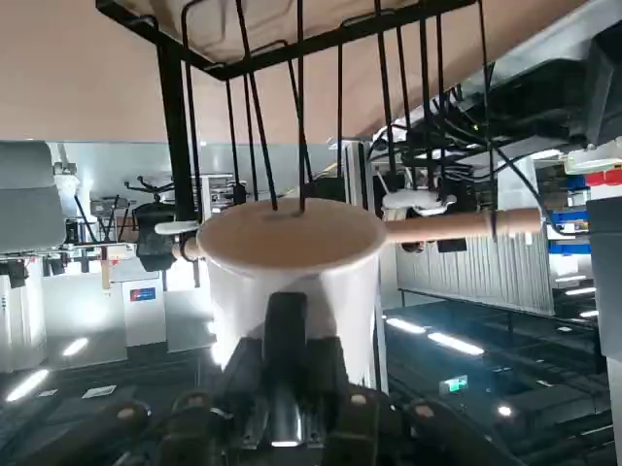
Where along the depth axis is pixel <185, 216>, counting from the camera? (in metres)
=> 0.289
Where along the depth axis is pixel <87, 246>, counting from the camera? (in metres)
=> 5.479
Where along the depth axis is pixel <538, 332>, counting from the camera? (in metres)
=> 5.862
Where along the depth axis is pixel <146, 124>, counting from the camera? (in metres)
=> 0.493
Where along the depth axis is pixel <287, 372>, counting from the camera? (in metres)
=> 0.112
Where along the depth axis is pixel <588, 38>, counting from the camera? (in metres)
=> 0.378
